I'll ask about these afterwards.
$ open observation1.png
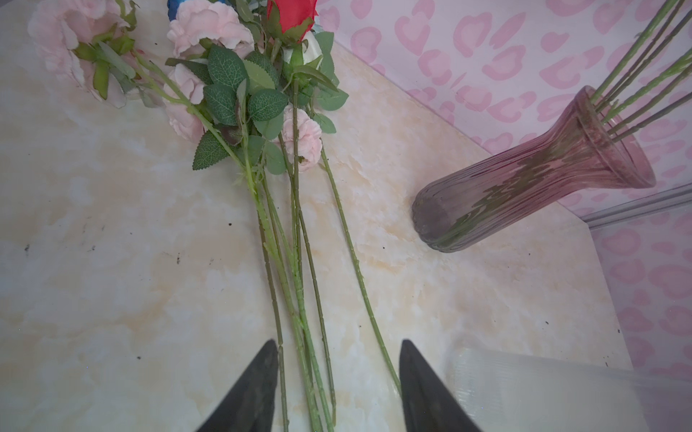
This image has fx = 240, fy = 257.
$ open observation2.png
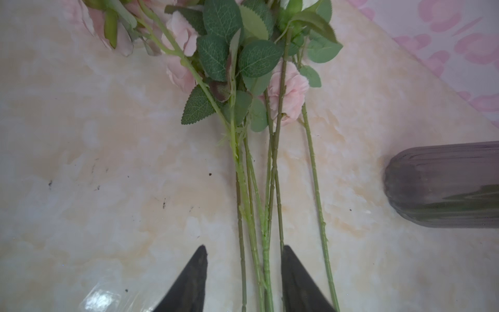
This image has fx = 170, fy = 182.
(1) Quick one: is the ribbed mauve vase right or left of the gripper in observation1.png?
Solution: Right.
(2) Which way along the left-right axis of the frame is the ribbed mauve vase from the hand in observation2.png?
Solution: Right.
